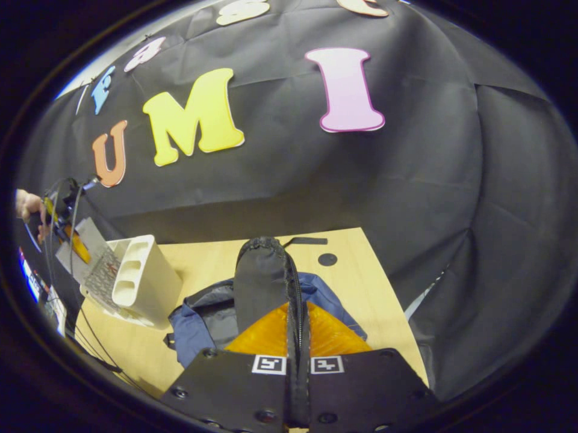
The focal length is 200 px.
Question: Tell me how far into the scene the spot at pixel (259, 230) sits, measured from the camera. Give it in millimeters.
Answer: It's about 693 mm away.

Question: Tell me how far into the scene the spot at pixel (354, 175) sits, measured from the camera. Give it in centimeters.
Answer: The spot at pixel (354, 175) sits about 53.8 cm away.

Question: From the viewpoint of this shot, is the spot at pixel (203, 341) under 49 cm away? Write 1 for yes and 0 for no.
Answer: 1

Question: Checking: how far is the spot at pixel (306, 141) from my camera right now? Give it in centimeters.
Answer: About 49.4 cm from the camera.

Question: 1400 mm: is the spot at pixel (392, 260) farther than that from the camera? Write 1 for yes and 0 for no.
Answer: 0

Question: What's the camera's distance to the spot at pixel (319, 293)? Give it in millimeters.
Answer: Maybe 393 mm.

